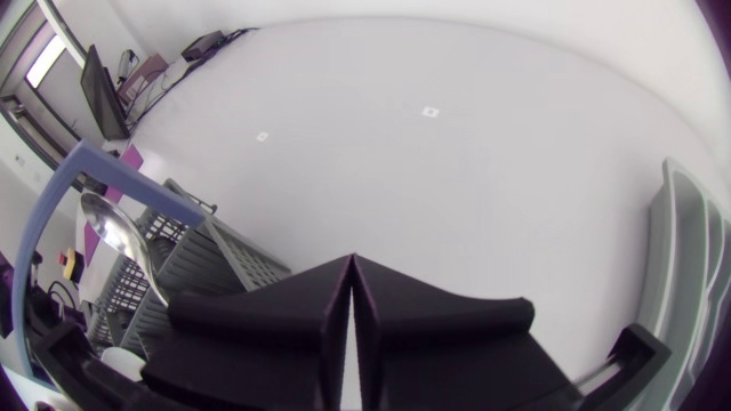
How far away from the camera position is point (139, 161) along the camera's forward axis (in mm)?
495

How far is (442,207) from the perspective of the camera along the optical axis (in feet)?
0.744

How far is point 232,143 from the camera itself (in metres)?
0.376

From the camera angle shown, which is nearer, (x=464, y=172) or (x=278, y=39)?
(x=464, y=172)

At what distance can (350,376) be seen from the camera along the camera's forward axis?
0.564 feet

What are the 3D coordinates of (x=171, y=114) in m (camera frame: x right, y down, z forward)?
(-0.506, -0.215, 0.565)

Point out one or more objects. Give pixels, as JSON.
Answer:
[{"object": "spoon", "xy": [115, 232]}]

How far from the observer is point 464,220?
0.701 ft

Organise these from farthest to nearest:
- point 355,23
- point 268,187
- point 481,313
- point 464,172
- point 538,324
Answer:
point 355,23
point 268,187
point 464,172
point 538,324
point 481,313

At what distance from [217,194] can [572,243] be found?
1.366ft

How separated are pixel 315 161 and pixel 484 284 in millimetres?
220

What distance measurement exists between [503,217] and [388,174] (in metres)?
0.120

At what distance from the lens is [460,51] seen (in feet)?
1.107

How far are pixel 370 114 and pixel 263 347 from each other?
1.000 feet

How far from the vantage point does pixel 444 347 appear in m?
0.039

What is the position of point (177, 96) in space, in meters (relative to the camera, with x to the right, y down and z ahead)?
(-0.554, -0.300, 0.633)

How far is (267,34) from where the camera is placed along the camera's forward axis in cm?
62.8

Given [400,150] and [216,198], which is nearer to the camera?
[400,150]
